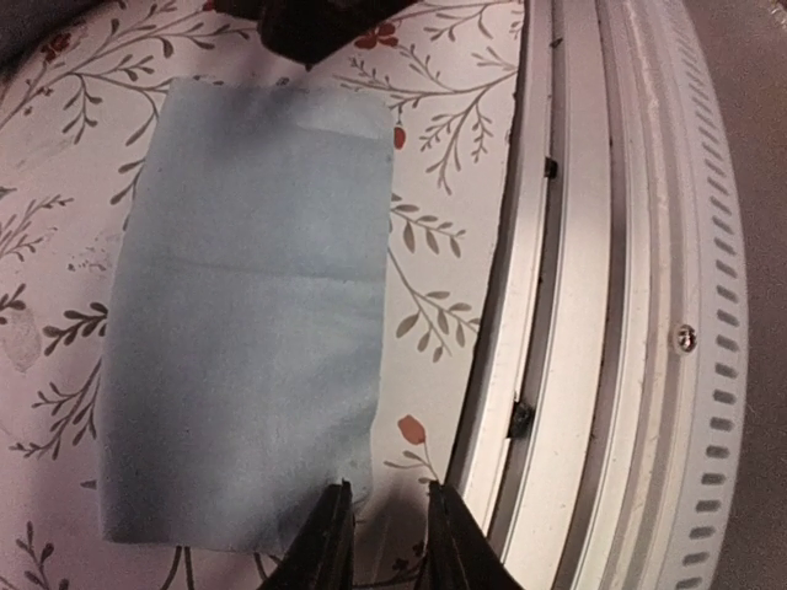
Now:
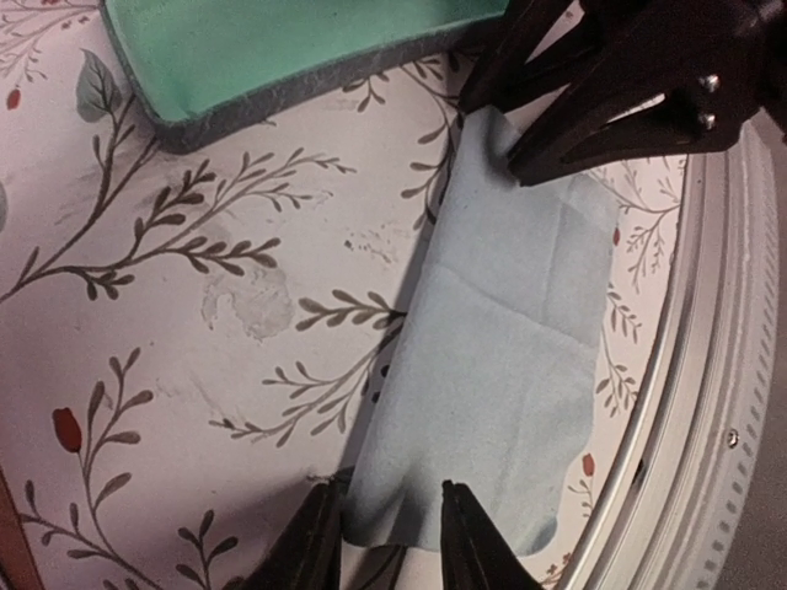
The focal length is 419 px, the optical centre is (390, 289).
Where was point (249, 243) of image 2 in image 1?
[7, 296]
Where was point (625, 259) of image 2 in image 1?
[419, 160]
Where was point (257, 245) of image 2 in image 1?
[12, 295]
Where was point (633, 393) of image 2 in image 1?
[472, 322]
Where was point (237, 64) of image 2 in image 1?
out of view
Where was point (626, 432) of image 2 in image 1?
[472, 374]
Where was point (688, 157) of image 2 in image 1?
[527, 15]
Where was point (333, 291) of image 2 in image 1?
[65, 313]
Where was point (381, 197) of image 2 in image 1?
[94, 212]
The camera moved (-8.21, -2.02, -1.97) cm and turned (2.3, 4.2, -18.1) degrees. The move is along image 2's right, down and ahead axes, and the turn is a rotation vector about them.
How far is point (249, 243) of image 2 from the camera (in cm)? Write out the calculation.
Same point in image 1: (7, 296)
Lens distortion: too large to triangulate
Depth ≈ 10.2 cm
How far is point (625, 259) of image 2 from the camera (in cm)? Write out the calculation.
Same point in image 1: (419, 160)
Lens distortion: too large to triangulate
Depth ≈ 14.8 cm
